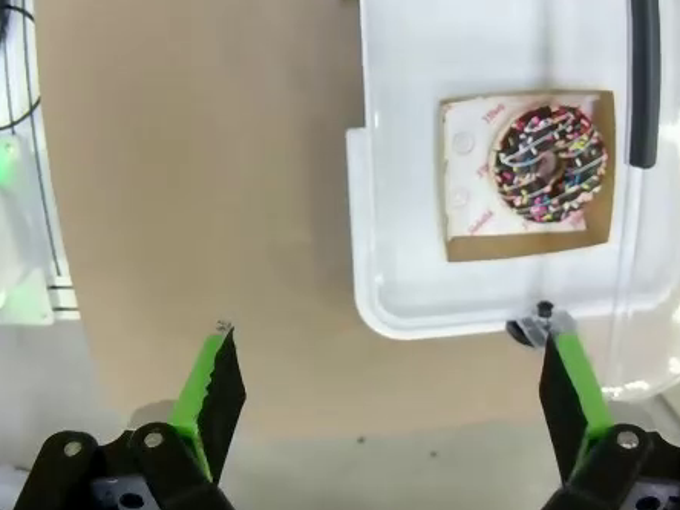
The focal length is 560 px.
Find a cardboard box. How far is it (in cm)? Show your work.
Location: (483, 230)
Opposite edges: (527, 92), (527, 255)
Size in pixels = 255 - 92 = 163 px
Physical size ~ 13.0 cm
Distance from the camera = focal length * physical size / size in pixels = 560 * 13.0 / 163 = 44.7 cm
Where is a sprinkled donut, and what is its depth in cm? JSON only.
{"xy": [549, 164], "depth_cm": 41.1}
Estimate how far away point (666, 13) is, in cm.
41.1
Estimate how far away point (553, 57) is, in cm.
41.9
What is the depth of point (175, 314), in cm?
46.4
